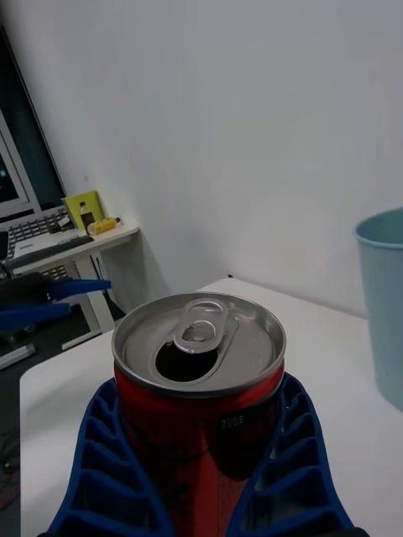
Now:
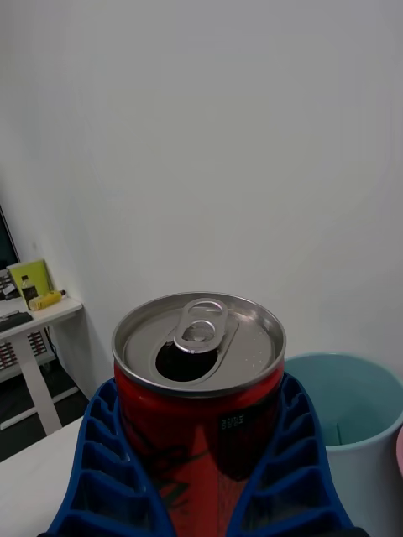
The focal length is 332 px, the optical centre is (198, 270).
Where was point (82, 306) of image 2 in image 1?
[138, 229]
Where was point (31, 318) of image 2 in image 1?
[92, 239]
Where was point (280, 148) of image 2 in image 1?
out of view
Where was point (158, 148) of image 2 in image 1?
[242, 24]
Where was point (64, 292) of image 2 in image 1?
[118, 219]
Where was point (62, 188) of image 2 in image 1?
[121, 104]
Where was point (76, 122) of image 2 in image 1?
[142, 19]
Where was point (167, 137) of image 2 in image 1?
[255, 7]
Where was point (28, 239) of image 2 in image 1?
[79, 172]
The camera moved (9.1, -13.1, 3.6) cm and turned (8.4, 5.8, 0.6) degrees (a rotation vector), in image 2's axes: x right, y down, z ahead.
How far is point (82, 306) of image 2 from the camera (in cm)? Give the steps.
Same point in image 1: (138, 229)
Lens distortion: small
Without the rotation = (138, 229) rotated by (-8.4, -5.8, -0.6) degrees = (103, 278)
Parallax in y = 278 - 306 = -28 px
Pixels from centre = 278 - 270 = 8 px
Depth = (focal length × move down - pixels from centre × move ahead) / parallax = (332 × (-13.1) - 8 × 3.6) / (-28) = (-4349.2 - 28.8) / (-28) = -4378 / (-28) = 156.4 cm
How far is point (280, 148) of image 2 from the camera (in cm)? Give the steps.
Same point in image 1: out of view, so can't triangulate
Depth by eye ≈ 41.9 cm
